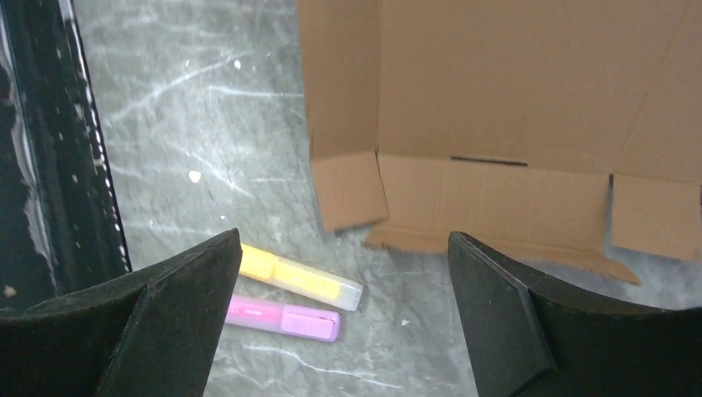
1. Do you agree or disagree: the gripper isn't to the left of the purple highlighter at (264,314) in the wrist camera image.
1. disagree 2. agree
2.
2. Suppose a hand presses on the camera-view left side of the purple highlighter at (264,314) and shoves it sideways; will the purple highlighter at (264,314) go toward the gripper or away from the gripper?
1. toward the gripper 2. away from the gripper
1.
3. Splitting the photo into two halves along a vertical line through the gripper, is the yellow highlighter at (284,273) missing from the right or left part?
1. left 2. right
2.
